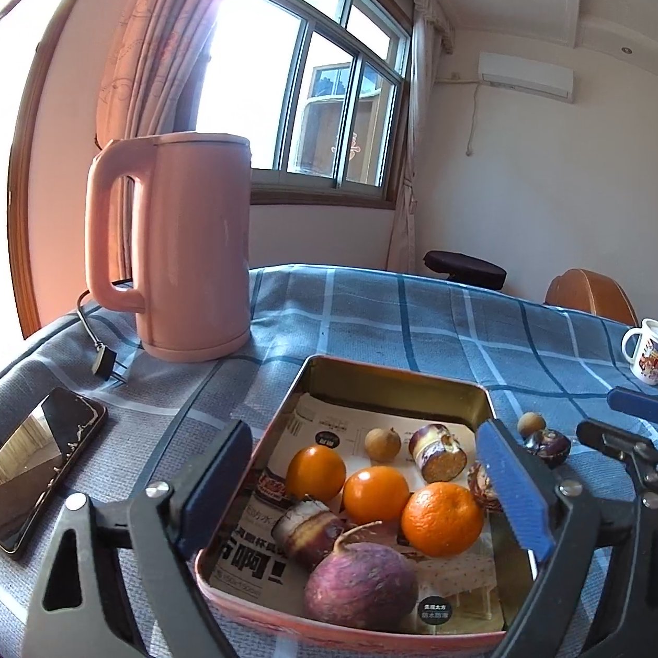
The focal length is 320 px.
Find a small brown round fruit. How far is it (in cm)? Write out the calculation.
Location: (383, 444)
Edge pixels: (363, 446), (401, 446)
Apparent size = 401 - 363 = 38 px
Real size: about 2.7 cm
Distance from the camera = focal length * real size / apparent size = 320 * 2.7 / 38 = 22.7 cm
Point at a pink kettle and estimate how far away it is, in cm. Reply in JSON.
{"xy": [179, 245], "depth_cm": 25.5}
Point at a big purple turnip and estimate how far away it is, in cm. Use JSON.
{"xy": [362, 580], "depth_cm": 9.6}
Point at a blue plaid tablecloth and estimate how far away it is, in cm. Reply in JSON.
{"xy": [398, 318], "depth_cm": 42.2}
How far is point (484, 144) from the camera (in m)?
2.084
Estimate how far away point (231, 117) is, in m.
0.980
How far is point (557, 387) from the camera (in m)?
0.360
